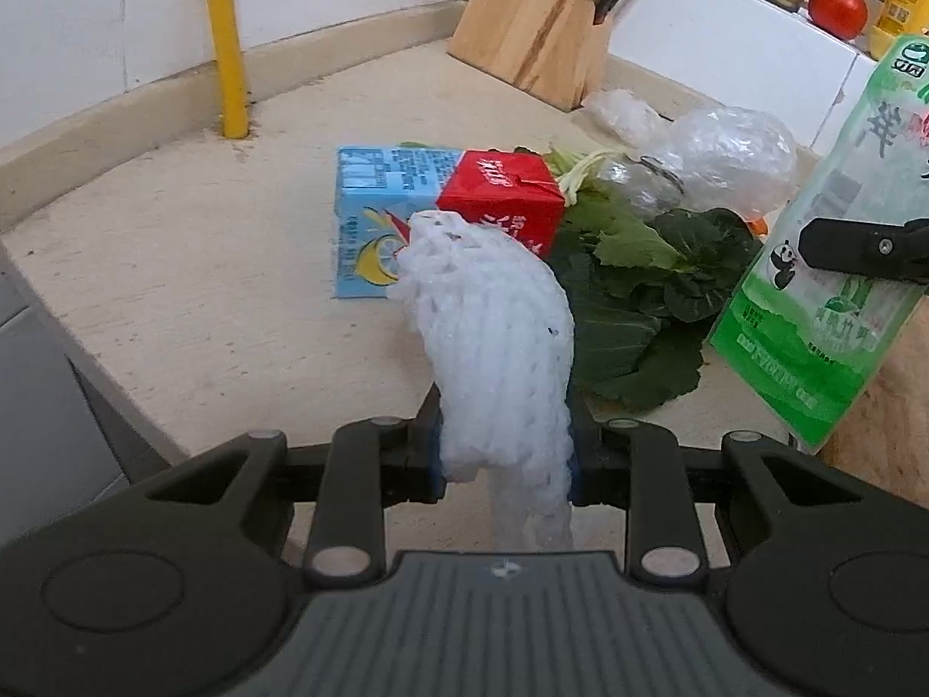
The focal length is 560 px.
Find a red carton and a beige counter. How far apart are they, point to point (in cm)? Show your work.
Red carton: pixel (500, 194), depth ≈ 25.4 cm
Beige counter: pixel (199, 269), depth ≈ 25.5 cm
Difference across the image ≈ 15.6 cm
Depth difference = 25.5 - 25.4 = 0.1 cm
Straight-line distance = √(difference across the image² + depth difference²) = √(15.6² + 0.1²) = 15.6 cm
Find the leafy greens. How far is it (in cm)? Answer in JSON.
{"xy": [639, 299], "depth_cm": 30.6}
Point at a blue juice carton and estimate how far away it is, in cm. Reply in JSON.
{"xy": [368, 224], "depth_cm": 24.1}
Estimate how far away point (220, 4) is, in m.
0.301
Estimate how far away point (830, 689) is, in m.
0.035
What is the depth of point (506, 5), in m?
0.503
